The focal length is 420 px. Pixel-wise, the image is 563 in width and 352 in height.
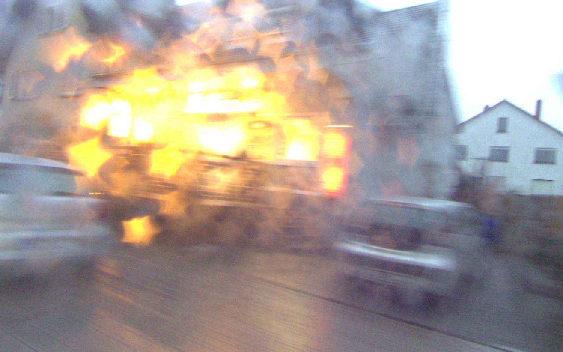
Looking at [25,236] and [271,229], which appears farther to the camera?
[271,229]

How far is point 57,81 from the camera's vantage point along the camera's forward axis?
19.2 metres

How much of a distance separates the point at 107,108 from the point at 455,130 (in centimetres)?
1334

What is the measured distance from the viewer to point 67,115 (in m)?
18.4

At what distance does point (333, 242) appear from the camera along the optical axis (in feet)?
31.6

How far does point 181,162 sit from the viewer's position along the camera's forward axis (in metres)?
8.28

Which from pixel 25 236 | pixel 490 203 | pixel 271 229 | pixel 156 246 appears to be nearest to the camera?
pixel 25 236

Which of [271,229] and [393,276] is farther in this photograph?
[271,229]

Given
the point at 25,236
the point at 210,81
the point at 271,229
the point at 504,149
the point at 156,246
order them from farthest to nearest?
the point at 504,149 > the point at 210,81 > the point at 271,229 > the point at 156,246 > the point at 25,236

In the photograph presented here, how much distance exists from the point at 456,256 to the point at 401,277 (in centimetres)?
79

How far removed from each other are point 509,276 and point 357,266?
4.19m

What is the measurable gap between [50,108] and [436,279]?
1880 cm

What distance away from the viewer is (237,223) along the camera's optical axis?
976 cm

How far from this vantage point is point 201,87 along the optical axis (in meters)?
12.4

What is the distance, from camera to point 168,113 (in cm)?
1402

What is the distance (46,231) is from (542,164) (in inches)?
1586

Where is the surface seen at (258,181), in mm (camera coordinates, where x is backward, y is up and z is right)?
(-9273, -128, -467)

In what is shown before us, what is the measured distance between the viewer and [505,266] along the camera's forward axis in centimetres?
908

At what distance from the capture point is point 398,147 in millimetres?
11790

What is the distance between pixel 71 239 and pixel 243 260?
3272mm

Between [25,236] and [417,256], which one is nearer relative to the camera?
[25,236]

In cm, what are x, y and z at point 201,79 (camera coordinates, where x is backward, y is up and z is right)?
(-1146, 240, -203)

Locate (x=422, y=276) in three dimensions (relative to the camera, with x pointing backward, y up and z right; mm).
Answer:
(-5298, -1269, 1851)
